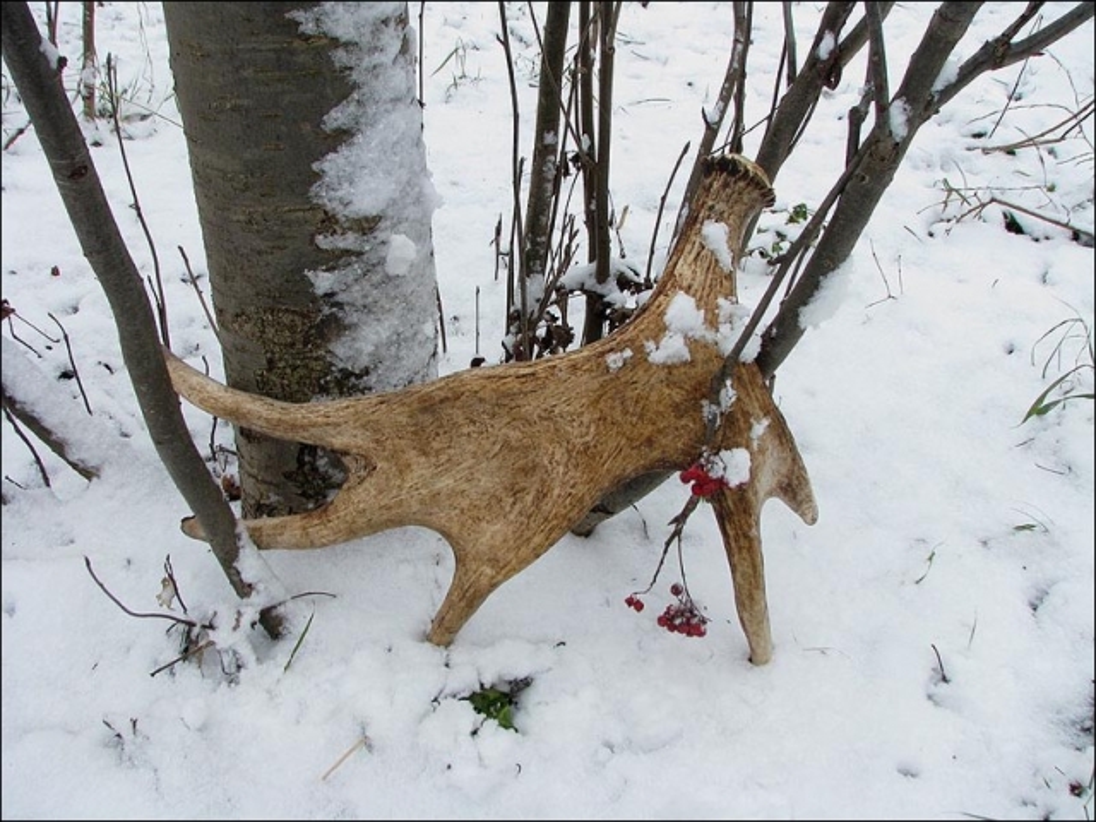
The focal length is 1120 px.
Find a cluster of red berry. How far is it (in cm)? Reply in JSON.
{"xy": [677, 613], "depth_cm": 112.2}
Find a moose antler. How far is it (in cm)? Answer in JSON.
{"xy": [552, 434], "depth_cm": 107.5}
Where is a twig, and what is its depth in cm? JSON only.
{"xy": [134, 192], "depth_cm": 124.2}
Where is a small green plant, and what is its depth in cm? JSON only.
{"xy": [1072, 374], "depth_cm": 129.5}
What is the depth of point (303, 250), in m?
1.07
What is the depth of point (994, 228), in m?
1.79
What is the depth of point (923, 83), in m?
0.99
